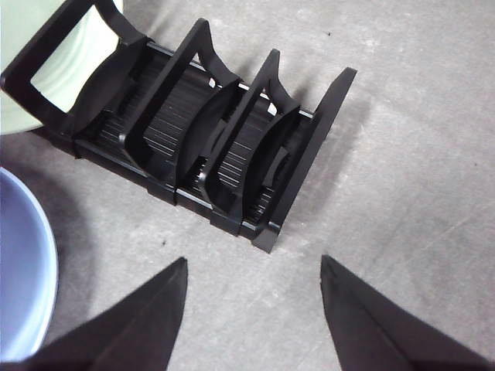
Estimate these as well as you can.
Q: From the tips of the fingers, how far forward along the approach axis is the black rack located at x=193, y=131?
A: approximately 14.9 centimetres
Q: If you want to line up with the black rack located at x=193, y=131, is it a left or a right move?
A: left
